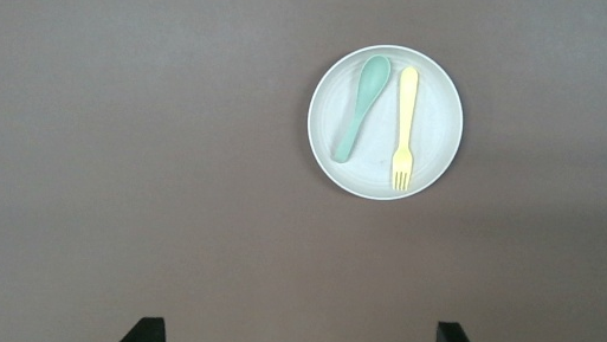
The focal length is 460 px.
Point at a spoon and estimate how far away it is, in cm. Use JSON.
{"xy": [375, 73], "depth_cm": 58.6}
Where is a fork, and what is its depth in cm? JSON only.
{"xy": [409, 77], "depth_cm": 59.1}
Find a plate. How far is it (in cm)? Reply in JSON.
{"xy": [365, 175], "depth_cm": 62.0}
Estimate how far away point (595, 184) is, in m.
0.618
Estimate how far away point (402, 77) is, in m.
0.592
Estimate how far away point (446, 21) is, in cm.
58.7
